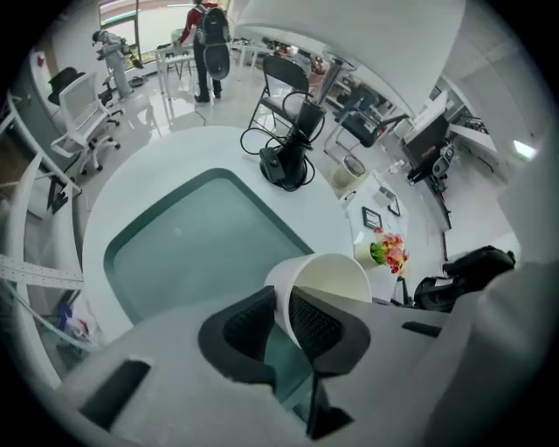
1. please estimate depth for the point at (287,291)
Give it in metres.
0.097 metres
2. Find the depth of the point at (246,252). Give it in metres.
0.173 metres
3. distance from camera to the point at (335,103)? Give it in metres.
2.400 metres
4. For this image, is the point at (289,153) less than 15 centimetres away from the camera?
nope
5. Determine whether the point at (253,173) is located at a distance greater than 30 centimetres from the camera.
nope
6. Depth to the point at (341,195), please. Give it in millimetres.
1244 millimetres
